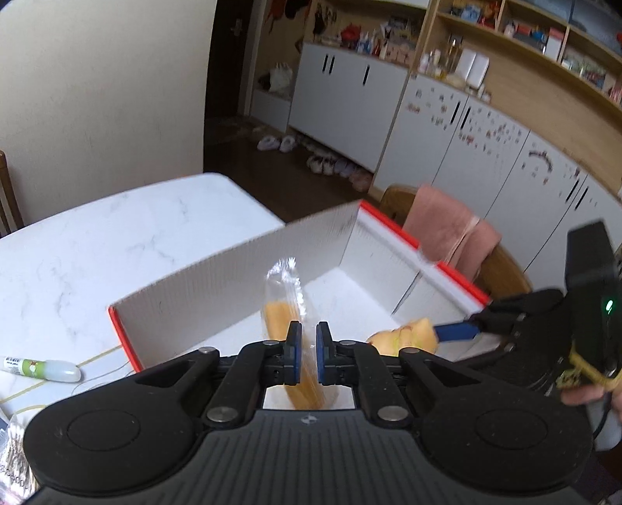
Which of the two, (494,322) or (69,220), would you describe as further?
(69,220)

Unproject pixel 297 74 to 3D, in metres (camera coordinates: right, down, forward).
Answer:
(-0.088, -1.562, 2.111)

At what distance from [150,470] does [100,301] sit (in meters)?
0.33

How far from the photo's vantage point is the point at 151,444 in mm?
45

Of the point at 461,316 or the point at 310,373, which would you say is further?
the point at 461,316

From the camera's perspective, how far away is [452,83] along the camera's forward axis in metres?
1.41

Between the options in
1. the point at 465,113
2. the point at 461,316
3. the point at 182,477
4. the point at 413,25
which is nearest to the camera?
the point at 182,477

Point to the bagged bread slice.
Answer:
(280, 318)

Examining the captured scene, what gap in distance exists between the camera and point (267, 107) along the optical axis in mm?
2566

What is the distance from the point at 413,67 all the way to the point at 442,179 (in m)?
0.75

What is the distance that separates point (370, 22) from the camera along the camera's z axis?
5.739ft

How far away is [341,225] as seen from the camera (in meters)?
0.33

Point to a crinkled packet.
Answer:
[12,462]

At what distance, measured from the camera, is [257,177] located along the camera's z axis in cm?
202.7

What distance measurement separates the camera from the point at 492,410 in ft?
0.17

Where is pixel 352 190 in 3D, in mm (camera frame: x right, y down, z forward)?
(331, -519, 2143)

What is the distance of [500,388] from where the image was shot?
2.42 inches

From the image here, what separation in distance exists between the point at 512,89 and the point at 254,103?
7.836 ft

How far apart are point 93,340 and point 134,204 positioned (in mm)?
252
